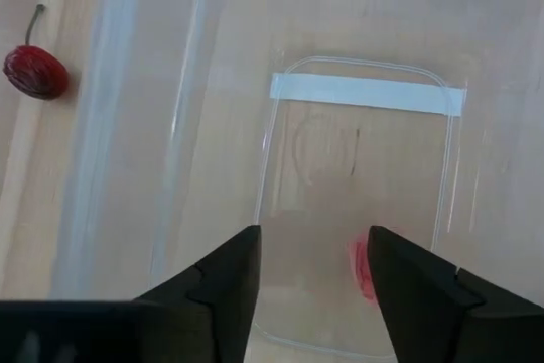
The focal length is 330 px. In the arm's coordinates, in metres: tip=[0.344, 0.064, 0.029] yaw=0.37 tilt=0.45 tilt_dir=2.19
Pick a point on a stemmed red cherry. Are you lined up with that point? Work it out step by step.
Stemmed red cherry: pixel (34, 70)
Where the gripper would land: (318, 234)
Error right in the image ~ -0.122 m
Error up in the image ~ 0.072 m
Image right, in the arm's axes = (cos(yaw), sin(yaw)) = (cos(0.37), sin(0.37)) = (0.932, 0.362)
Image up, in the arm's axes = (-sin(yaw), cos(yaw)) = (-0.362, 0.932)
Move = error right * image right + error up * image up = -0.122 * (0.932, 0.362) + 0.072 * (-0.362, 0.932) = (-0.140, 0.023) m
Target = tip + move = (0.344, 0.064) + (-0.140, 0.023) = (0.204, 0.087) m
Length of the move = sqrt((-0.140)**2 + 0.023**2) = 0.142 m
Lined up (within 0.02 m)? 0.142 >= 0.02, so no
